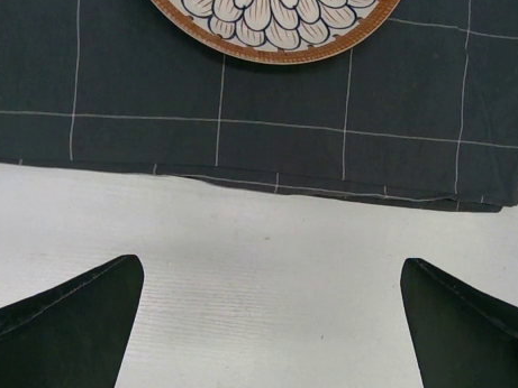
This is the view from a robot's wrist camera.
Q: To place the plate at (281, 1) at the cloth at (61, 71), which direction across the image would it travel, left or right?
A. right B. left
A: B
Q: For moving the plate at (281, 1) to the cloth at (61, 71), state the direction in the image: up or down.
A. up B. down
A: B
